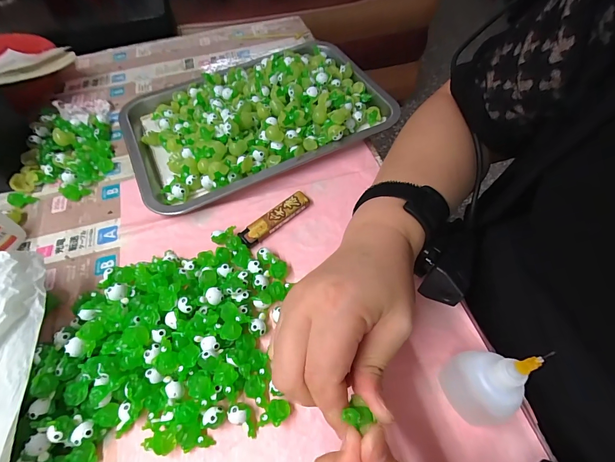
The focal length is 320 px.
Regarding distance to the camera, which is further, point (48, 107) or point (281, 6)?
point (281, 6)

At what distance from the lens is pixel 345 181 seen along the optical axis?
0.359 m

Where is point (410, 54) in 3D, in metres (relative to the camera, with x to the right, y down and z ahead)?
(0.358, -0.611, 1.119)

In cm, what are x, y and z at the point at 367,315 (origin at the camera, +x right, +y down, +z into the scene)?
(3.3, 4.6, 17.6)

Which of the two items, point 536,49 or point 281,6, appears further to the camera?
point 281,6

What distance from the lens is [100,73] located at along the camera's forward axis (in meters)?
0.478

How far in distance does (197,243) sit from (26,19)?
1.075 metres

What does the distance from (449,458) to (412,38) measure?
1190 mm

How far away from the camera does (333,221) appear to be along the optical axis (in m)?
0.333

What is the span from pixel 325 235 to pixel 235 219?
0.097m

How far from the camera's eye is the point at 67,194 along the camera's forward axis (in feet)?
1.147

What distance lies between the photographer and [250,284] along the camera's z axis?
0.941 feet

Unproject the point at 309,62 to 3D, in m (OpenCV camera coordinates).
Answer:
(0.002, -0.218, 0.420)

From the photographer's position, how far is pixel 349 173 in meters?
0.362

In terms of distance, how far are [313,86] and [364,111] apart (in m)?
0.068

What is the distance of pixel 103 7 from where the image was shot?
841 millimetres

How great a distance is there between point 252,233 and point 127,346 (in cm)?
13.9

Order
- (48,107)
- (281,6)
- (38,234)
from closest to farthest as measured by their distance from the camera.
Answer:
(38,234)
(48,107)
(281,6)

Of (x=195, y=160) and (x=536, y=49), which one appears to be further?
(x=195, y=160)

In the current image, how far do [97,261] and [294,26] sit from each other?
1.449 ft

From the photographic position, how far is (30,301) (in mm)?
242

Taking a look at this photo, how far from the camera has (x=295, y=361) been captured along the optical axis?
173 mm

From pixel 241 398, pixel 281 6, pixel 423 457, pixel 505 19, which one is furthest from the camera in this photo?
pixel 505 19
